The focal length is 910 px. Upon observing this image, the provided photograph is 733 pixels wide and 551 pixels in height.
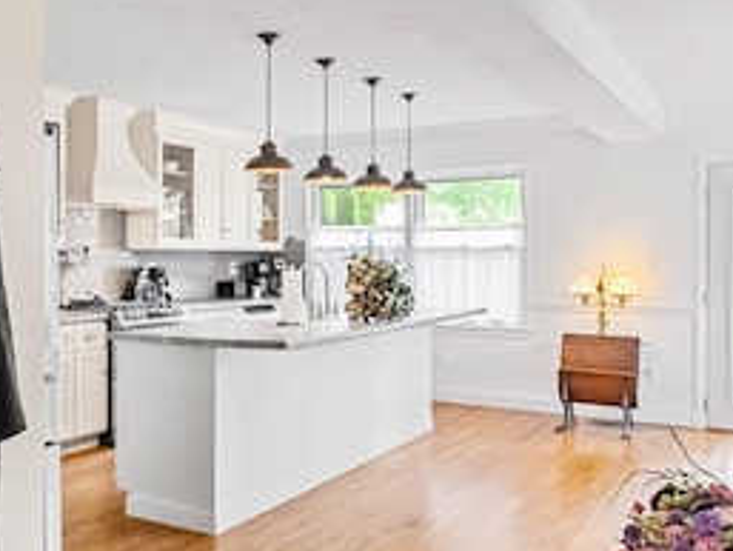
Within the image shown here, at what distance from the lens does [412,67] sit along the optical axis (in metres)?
5.39

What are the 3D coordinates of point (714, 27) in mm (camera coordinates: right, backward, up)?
(1676, -4678, 1225)

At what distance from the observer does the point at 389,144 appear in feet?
27.4

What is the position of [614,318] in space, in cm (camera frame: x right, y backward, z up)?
(187, -738, -32)

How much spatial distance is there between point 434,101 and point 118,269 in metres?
2.86

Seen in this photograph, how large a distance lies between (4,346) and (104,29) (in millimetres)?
2132

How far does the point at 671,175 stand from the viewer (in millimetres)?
7152

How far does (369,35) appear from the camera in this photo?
15.2 ft

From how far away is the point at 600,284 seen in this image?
24.1 ft

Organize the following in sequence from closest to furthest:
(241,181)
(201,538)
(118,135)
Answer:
(201,538) → (118,135) → (241,181)

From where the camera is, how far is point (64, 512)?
4.57 meters

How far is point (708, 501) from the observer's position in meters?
2.10

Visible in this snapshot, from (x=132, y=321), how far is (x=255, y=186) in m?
2.27

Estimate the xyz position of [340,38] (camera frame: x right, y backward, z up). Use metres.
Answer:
(-0.15, -4.67, 1.22)

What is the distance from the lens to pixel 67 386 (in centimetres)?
586

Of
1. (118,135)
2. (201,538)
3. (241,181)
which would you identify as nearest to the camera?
(201,538)

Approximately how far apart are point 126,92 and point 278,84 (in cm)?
109

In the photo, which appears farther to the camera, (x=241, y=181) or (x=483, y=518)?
(x=241, y=181)

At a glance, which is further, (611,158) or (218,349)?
(611,158)

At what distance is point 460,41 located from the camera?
3901 millimetres

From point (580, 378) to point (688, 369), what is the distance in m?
0.84

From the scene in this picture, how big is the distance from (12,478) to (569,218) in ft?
17.9

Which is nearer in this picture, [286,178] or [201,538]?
[201,538]
